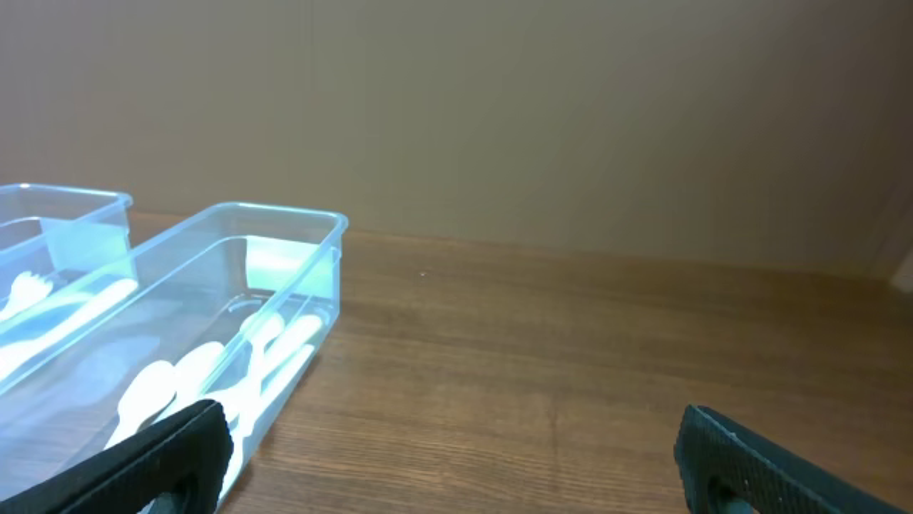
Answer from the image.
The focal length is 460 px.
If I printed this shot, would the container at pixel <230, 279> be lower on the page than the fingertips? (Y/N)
N

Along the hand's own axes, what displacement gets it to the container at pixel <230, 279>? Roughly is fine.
22 cm left, 14 cm down and 33 cm forward

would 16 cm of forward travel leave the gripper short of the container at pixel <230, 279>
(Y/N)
Y

